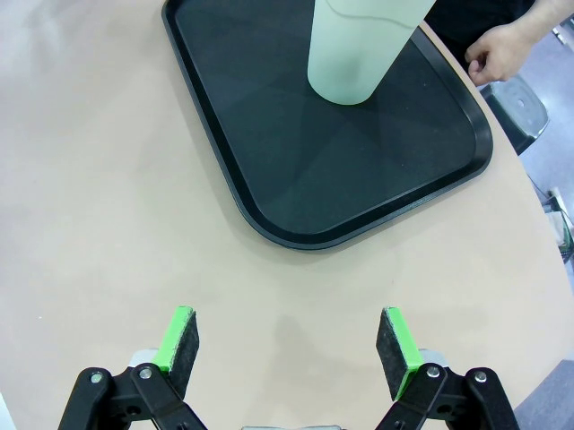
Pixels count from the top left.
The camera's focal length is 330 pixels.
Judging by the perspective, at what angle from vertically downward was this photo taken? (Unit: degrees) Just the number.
15
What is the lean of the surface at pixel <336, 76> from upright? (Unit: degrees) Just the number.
4
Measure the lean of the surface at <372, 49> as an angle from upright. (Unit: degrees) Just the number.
6
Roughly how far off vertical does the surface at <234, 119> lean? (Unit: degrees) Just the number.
90
